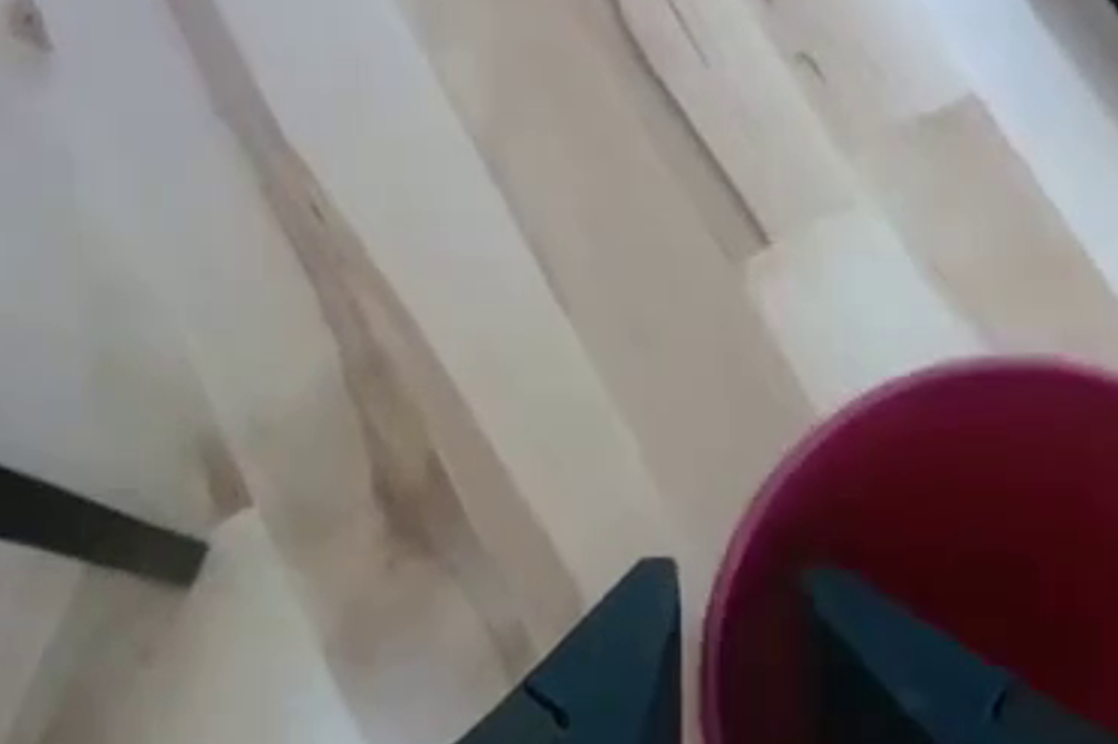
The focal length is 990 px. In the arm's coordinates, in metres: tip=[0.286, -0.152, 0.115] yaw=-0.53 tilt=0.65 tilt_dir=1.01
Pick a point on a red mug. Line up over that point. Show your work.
Red mug: at (1041, 501)
Where the gripper would land: (759, 600)
Gap right in the image ≈ 0.043 m
Gap up in the image ≈ 0.017 m
Image right, in the arm's axes = (cos(yaw), sin(yaw)) = (cos(-0.53), sin(-0.53)) = (0.863, -0.506)
Image up, in the arm's axes = (-sin(yaw), cos(yaw)) = (0.506, 0.863)
Move = gap right × image right + gap up × image up = 0.043 × (0.863, -0.506) + 0.017 × (0.506, 0.863) = (0.046, -0.007) m
New position = tip + move = (0.286, -0.152) + (0.046, -0.007) = (0.332, -0.159) m
Length of the move = √(0.046² + (-0.007)²) = 0.047 m
Lined up before the move (within 0.02 m)? 0.047 ≥ 0.02, so no
